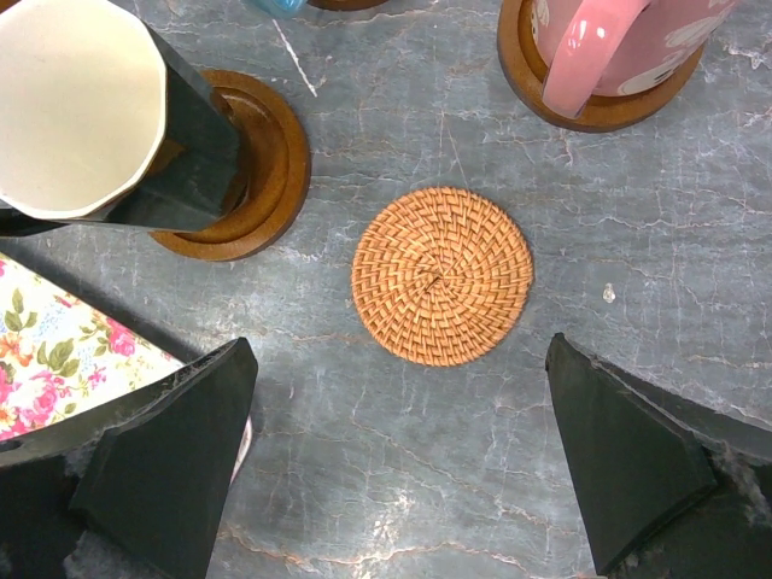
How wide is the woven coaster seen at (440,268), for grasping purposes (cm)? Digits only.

9.6

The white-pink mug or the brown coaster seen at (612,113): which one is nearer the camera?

white-pink mug

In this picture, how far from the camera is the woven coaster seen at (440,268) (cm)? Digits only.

28.7

